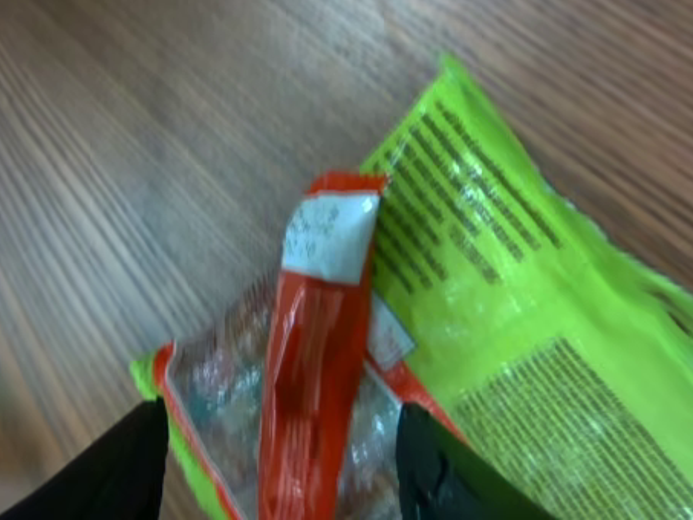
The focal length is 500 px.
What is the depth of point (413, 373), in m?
0.141
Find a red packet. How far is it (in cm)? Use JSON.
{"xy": [318, 338], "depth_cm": 13.6}
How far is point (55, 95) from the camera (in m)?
0.244
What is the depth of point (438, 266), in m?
0.140
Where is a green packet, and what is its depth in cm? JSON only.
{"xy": [600, 383], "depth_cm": 12.5}
